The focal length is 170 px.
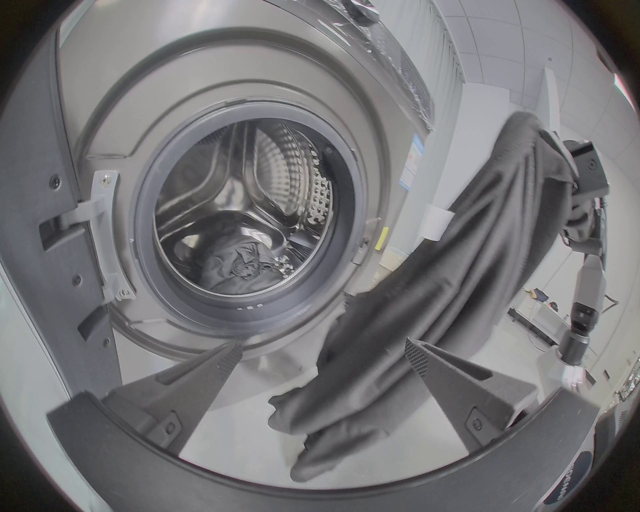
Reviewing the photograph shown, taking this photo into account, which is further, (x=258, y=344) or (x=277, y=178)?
(x=277, y=178)

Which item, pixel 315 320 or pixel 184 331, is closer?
pixel 184 331

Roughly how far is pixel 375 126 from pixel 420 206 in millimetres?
1952

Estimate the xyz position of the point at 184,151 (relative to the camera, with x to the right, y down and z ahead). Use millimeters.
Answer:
(-119, -92, 114)

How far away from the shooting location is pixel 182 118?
0.334 feet

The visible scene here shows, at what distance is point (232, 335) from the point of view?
24.7 cm

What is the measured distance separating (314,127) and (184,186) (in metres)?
0.36

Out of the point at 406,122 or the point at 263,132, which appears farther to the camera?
the point at 263,132

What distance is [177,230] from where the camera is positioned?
37.5 cm

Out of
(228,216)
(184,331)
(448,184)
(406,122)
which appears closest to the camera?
(184,331)

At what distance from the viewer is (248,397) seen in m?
0.37

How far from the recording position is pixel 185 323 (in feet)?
0.62

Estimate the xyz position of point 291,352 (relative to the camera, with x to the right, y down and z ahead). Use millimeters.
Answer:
(-69, 233, 382)

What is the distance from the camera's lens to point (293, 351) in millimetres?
387

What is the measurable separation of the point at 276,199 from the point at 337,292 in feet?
1.11

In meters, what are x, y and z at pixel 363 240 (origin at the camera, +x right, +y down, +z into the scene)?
(0.093, -0.032, 0.365)

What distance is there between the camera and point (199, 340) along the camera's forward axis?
212mm

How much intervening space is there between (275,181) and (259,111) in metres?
0.37

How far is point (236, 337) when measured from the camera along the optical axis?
0.831ft

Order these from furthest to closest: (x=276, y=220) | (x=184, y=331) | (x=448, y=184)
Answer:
(x=448, y=184) > (x=276, y=220) > (x=184, y=331)

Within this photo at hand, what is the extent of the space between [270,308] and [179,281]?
0.551 feet

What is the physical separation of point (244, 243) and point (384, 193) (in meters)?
0.35

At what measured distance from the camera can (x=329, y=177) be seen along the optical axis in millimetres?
289
